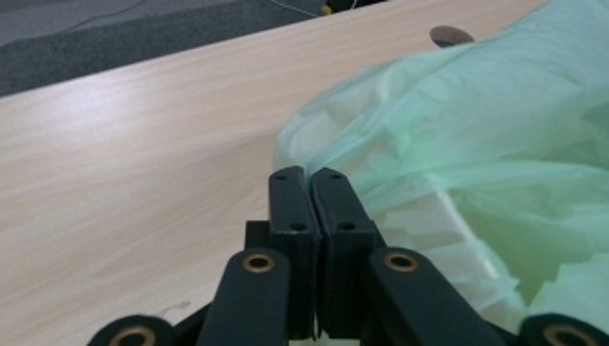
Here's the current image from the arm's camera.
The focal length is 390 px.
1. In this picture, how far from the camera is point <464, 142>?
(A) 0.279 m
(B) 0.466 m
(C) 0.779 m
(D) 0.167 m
(D) 0.167 m
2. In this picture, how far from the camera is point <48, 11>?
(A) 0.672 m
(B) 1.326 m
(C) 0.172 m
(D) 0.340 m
(B) 1.326 m
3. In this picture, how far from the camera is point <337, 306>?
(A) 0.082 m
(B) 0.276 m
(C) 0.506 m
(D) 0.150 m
(A) 0.082 m
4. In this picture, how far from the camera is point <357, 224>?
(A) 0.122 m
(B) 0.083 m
(B) 0.083 m
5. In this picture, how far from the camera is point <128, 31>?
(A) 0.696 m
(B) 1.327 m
(B) 1.327 m
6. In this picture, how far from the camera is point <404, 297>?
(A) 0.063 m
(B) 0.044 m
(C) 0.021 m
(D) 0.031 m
(A) 0.063 m
